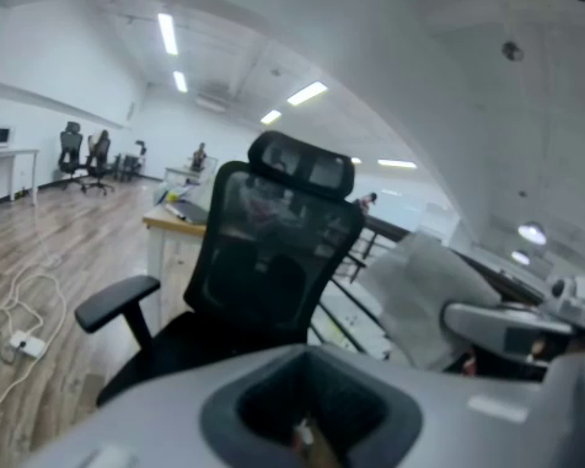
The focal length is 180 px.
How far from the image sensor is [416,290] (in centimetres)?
14.2

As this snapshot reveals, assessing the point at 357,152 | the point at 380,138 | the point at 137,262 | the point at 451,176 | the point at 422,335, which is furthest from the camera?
the point at 357,152

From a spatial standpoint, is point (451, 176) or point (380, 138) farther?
point (380, 138)

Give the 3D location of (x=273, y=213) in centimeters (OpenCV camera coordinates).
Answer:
(-6.1, -6.7, 58.9)

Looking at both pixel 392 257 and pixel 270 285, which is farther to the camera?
pixel 270 285

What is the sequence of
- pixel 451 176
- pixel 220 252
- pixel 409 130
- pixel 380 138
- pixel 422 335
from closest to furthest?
pixel 422 335 < pixel 220 252 < pixel 409 130 < pixel 451 176 < pixel 380 138

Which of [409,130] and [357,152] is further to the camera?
[357,152]

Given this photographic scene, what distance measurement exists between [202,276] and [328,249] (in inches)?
16.88

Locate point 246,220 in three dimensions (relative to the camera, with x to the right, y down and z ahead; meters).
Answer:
(-0.147, -0.044, 0.586)

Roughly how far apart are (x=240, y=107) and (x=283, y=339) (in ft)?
21.071

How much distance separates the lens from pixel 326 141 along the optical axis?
527.5 cm

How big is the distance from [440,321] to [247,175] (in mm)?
611

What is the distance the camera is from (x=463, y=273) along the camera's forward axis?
0.117 meters

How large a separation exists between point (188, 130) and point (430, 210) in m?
7.298

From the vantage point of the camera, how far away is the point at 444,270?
12.6 cm

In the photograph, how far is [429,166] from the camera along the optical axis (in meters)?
2.243

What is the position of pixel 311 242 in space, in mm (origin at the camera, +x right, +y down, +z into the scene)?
(61, 27, 587)

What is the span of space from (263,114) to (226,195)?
18.936 ft

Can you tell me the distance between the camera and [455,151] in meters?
1.979

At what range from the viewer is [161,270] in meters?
0.620

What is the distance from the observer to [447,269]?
0.124 metres

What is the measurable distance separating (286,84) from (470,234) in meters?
6.003

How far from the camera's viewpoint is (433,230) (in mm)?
4069
